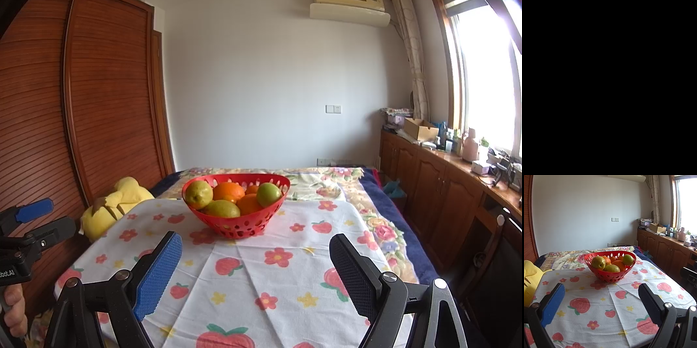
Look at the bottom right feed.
Is the red perforated basket near x=611, y=277 farther from the camera than the strawberry-print cloth near x=596, y=305, or is it the other way around?
A. the strawberry-print cloth B. the red perforated basket
Answer:
B
the camera and the green apple near x=628, y=259 more than 90 cm apart?
A. No B. Yes
Answer:
A
which one closer to camera, the yellow-green pear near x=598, y=262 or the surface at x=585, y=227?
A. the yellow-green pear near x=598, y=262 B. the surface at x=585, y=227
Answer:
A
I need to know: is the surface at x=611, y=327 nearer the camera than the surface at x=669, y=260 is?
A. No B. Yes
Answer:
B
Quick one: the surface at x=641, y=332 or the surface at x=666, y=219, which is farther out from the camera?
A. the surface at x=666, y=219 B. the surface at x=641, y=332
Answer:
A
Which one is less deep in the scene, the surface at x=589, y=271 or the surface at x=622, y=184?
A. the surface at x=589, y=271 B. the surface at x=622, y=184
Answer:
A
In three-dimensional space, how far apart are the green apple near x=628, y=259 and the strawberry-print cloth near x=596, y=305?
A. 23.9 cm B. 11.3 cm
Answer:
A
